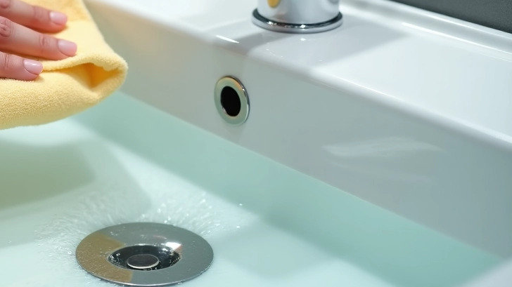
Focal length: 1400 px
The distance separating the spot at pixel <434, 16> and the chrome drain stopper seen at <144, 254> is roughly 0.239 m.
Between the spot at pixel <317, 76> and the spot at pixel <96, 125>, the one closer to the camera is the spot at pixel <317, 76>.
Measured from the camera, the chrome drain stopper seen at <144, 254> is 0.808 m away.
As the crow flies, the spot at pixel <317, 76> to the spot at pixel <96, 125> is 0.203 m.
